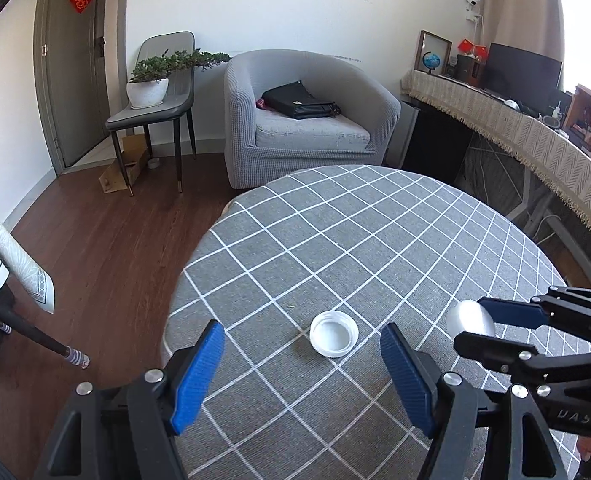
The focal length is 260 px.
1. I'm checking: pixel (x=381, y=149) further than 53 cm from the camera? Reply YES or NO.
YES
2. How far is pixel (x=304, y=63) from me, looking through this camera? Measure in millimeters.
1159 mm
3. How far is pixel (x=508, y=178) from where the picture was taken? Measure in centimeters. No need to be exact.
106 cm
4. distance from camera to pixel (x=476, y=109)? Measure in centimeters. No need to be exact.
82 cm
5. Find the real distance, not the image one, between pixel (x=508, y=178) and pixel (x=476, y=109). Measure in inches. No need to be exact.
20 in
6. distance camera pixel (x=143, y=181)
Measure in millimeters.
1272 mm
